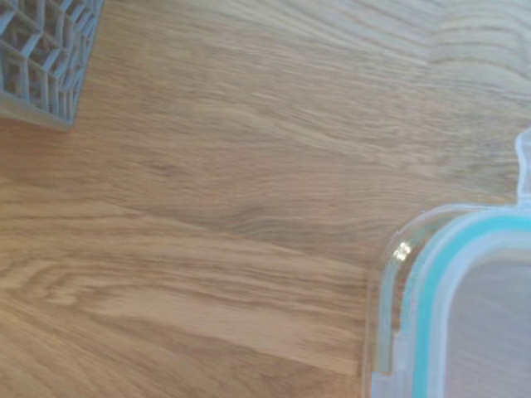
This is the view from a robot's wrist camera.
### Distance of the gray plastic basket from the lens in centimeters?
Looks like 18.8 cm.

